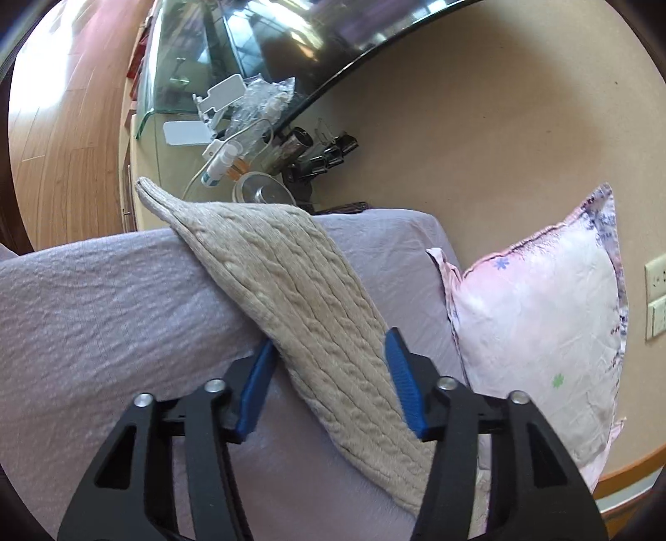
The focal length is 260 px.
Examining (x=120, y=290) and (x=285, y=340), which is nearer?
(x=120, y=290)

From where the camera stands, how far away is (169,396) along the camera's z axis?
0.07 meters

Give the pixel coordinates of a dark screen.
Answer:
(291, 33)

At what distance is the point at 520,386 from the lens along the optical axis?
0.23 metres

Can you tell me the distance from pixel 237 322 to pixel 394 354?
6.7cm

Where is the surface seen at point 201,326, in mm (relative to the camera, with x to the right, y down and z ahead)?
(-52, 21, 92)

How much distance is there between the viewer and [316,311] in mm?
127

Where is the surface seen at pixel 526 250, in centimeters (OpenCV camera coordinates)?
(27.2, -3.2, 28.0)

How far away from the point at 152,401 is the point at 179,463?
1.23 inches

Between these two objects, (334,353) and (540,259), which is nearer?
(334,353)

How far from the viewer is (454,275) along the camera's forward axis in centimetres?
30.9

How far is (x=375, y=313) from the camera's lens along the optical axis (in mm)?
155

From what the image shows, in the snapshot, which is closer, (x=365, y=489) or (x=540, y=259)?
(x=365, y=489)

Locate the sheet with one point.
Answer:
[104,312]

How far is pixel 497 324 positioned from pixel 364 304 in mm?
219

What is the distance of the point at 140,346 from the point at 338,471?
0.12 metres

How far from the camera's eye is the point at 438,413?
6.3cm

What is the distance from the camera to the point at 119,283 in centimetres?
7.2

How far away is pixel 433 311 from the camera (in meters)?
0.25
